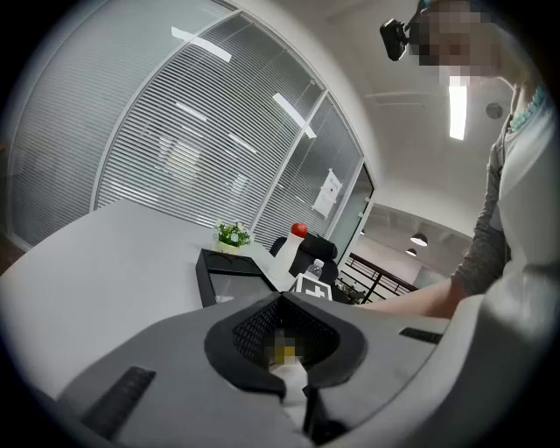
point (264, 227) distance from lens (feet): 3.7
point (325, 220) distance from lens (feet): 5.3
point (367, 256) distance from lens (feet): 14.2
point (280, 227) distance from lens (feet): 4.0
